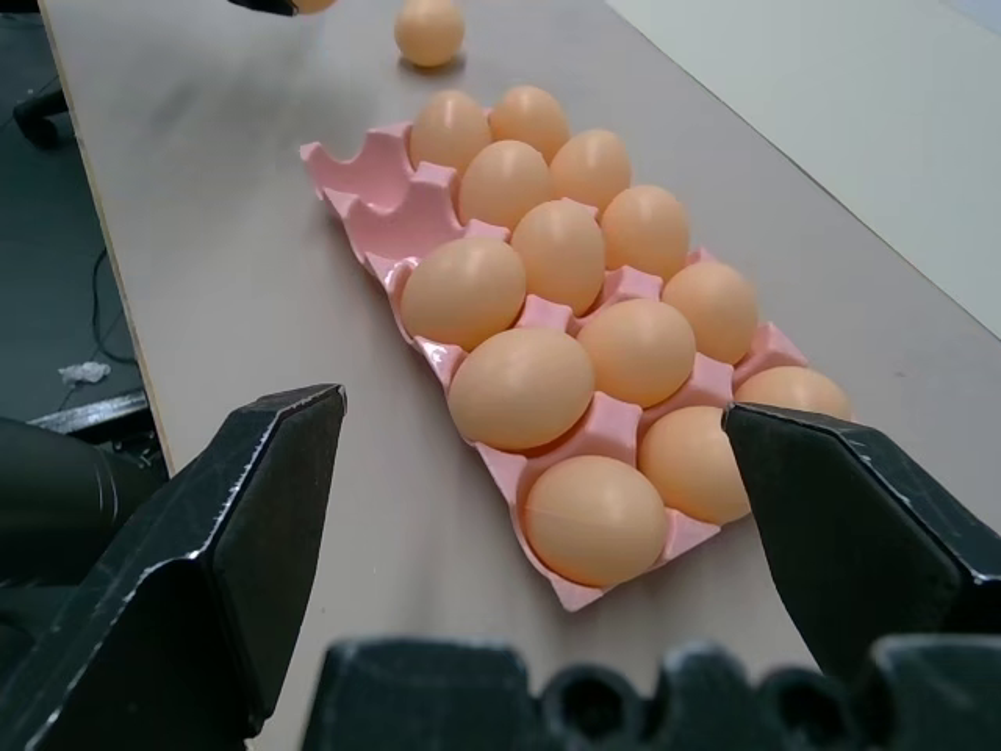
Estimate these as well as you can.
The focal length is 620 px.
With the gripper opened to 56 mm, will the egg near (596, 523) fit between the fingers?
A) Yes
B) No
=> A) Yes
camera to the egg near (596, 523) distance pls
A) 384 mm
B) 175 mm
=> B) 175 mm
